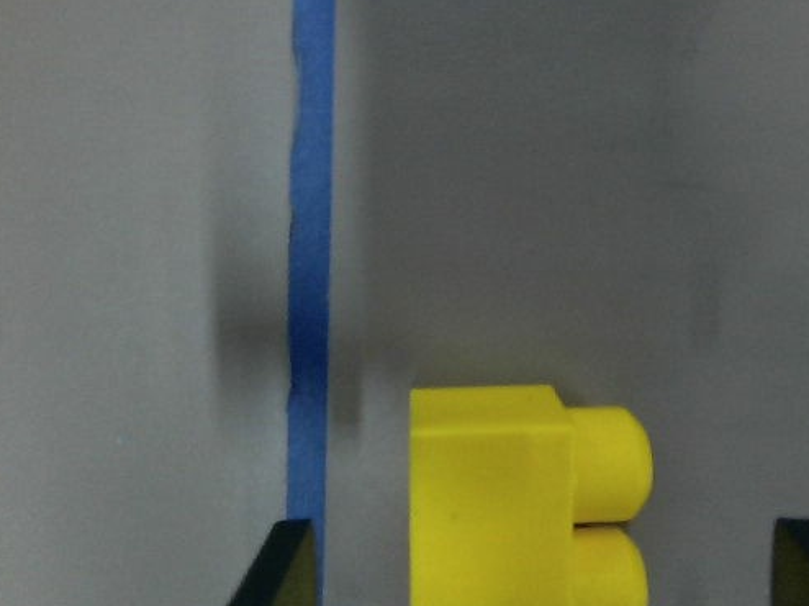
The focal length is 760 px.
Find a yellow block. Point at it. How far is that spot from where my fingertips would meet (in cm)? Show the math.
Where the fingertips would meet: pixel (549, 532), depth ≈ 16.0 cm
Yellow block: pixel (510, 465), depth ≈ 17.2 cm
Forward = object depth - fingertip depth = 17.2 - 16.0 = 1.2 cm
Right of the fingertips ≈ -0.8 cm
Down from the fingertips ≈ -1.1 cm
Distance = √(forward² + right² + down²) = √(1.2² + (-0.8)² + (-1.1)²) = 1.8 cm
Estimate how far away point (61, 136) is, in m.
0.185
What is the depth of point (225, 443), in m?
0.197
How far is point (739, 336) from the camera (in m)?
0.204
